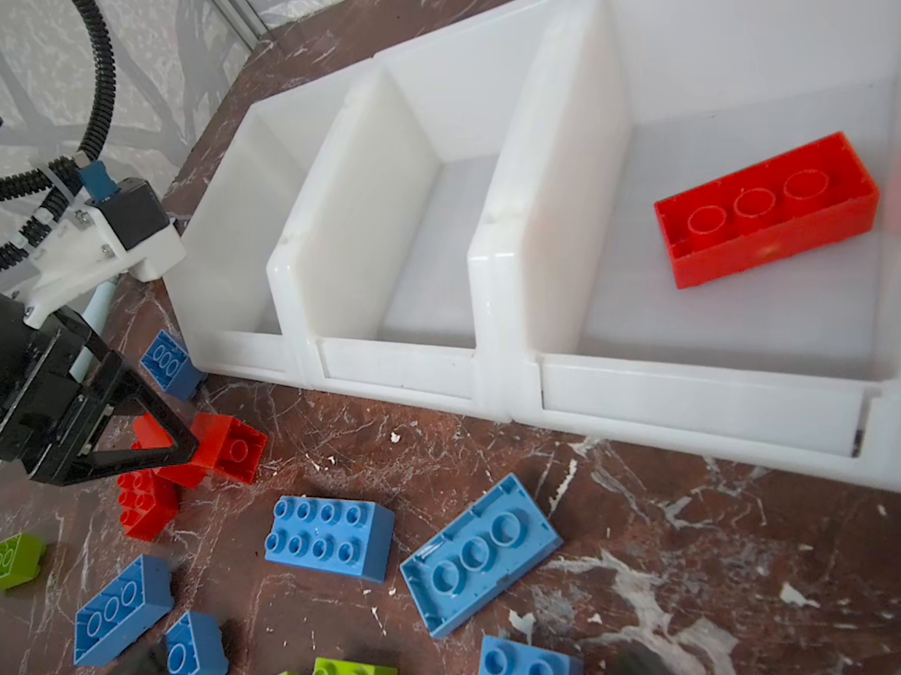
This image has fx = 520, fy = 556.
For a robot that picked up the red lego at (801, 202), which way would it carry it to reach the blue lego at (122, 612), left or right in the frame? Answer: left
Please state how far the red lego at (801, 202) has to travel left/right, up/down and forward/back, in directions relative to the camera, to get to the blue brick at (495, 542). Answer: left: 10.7cm; down: 12.3cm; forward: 2.4cm
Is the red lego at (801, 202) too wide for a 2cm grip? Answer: yes
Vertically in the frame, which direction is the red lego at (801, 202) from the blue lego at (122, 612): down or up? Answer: up
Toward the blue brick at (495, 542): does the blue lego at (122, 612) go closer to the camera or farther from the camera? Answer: closer
